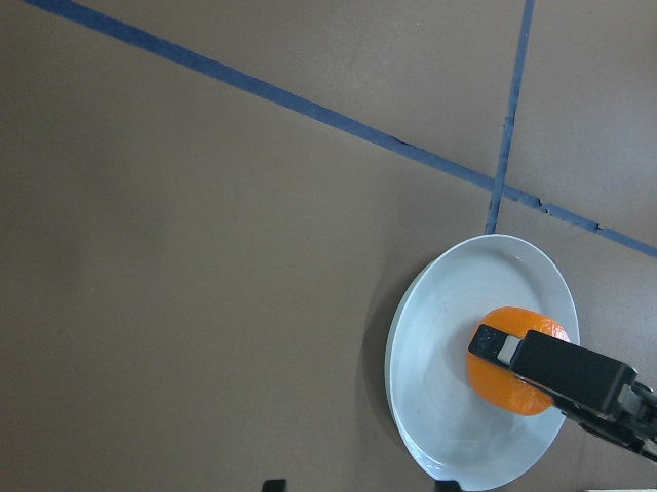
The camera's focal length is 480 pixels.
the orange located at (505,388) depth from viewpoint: 32.5 cm
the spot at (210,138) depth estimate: 27.5 cm
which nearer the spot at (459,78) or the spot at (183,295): The spot at (183,295)
